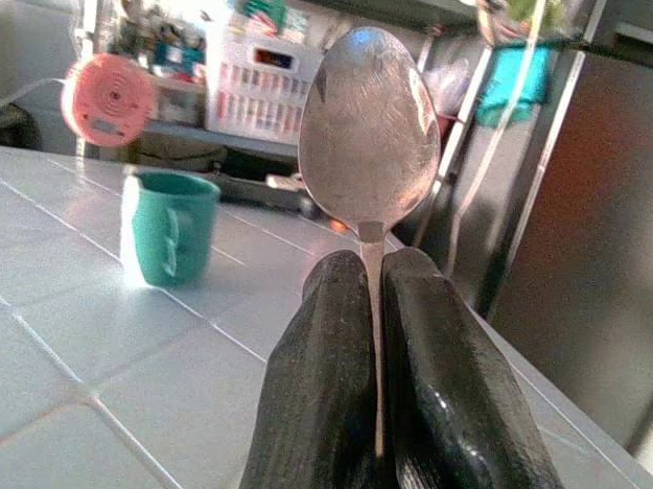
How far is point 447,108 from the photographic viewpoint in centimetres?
92.4

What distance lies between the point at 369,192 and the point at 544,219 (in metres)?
0.796

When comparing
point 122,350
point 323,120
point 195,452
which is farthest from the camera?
point 122,350

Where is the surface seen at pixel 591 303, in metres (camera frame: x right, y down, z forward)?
(0.569, 0.126, 0.896)

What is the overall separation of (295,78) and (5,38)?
693 millimetres

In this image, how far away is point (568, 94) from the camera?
0.728 m

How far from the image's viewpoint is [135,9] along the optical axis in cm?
87.2

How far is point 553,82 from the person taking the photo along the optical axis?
746mm

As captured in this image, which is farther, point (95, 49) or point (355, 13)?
point (355, 13)

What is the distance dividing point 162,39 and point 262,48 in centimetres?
32.1

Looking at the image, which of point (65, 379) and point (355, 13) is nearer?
point (65, 379)

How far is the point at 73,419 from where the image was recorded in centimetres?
23.1

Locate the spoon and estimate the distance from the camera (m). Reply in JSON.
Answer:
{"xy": [370, 125], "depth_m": 0.117}

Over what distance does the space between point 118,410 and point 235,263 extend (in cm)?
23.6

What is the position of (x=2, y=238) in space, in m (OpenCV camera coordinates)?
(-0.319, -0.006, 0.413)

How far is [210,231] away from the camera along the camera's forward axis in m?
0.378

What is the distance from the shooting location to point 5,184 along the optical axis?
56.7 centimetres

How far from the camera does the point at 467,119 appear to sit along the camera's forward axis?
918 mm
